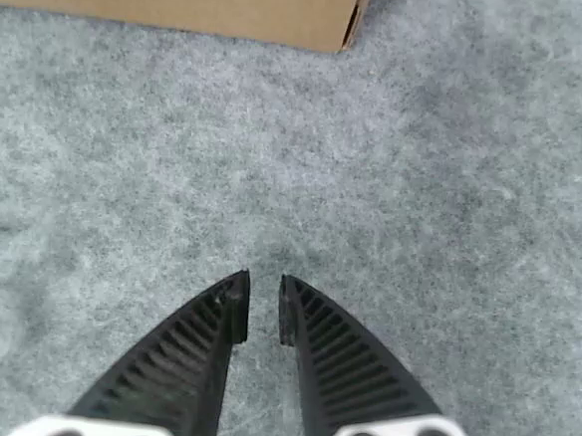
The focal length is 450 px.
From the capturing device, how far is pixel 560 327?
0.472 ft

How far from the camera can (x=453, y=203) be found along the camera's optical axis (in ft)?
0.487

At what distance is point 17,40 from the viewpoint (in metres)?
0.153

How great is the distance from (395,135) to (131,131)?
0.088 meters

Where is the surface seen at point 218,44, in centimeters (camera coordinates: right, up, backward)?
(-2.5, 6.0, -15.5)

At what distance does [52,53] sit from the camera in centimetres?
15.3

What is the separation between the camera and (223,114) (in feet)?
0.498

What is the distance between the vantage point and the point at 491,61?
156 millimetres

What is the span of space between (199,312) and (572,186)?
0.128 m

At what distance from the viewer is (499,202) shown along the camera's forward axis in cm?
14.9

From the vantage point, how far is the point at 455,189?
0.489 feet

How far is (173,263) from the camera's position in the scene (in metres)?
0.144

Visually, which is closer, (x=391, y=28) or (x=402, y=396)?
(x=402, y=396)

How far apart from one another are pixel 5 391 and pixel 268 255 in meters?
0.090

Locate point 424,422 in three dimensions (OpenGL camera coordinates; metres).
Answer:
(0.023, -0.035, -0.077)

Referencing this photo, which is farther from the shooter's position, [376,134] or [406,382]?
[376,134]

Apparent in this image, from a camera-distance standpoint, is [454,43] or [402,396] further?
[454,43]

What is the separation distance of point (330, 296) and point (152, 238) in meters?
0.060

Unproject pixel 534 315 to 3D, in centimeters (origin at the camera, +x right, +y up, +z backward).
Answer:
(7.8, -3.1, -14.4)

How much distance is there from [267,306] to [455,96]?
0.313ft

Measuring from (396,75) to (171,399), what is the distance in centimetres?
12.4
